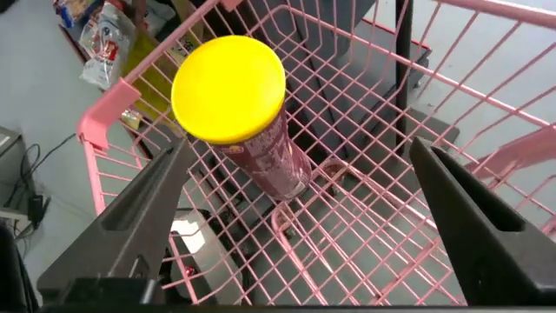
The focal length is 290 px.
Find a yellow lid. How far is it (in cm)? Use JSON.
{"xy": [228, 87], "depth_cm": 16.7}
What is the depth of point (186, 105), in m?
0.168
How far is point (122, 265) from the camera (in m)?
0.069
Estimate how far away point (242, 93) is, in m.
0.164
